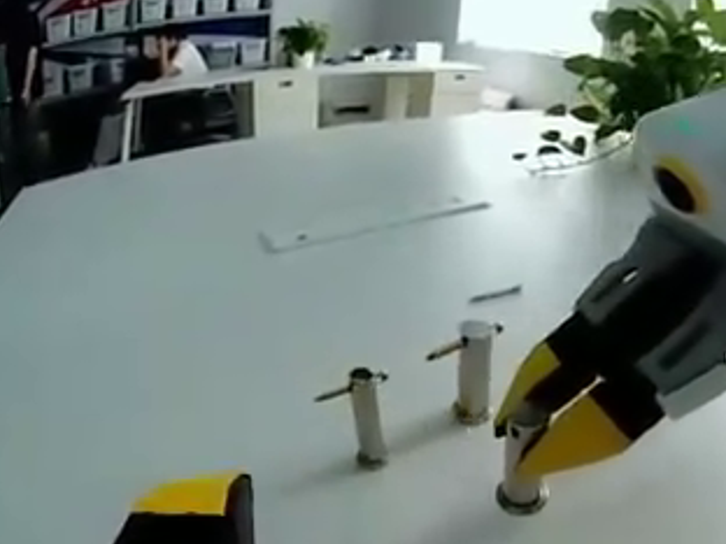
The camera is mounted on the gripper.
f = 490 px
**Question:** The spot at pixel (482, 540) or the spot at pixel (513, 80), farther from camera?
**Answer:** It's the spot at pixel (513, 80).

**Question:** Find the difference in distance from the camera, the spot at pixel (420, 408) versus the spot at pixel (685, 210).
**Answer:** Close to 150 mm.

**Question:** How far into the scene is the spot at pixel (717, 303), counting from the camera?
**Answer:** 161 mm or so.

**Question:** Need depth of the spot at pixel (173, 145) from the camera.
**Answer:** The spot at pixel (173, 145) sits about 3799 mm away.

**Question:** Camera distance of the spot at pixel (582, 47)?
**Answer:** It's about 3003 mm away.

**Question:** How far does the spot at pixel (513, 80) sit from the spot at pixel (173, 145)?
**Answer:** Just about 2865 mm.

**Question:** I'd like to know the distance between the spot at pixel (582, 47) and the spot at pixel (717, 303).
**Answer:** ~3547 mm

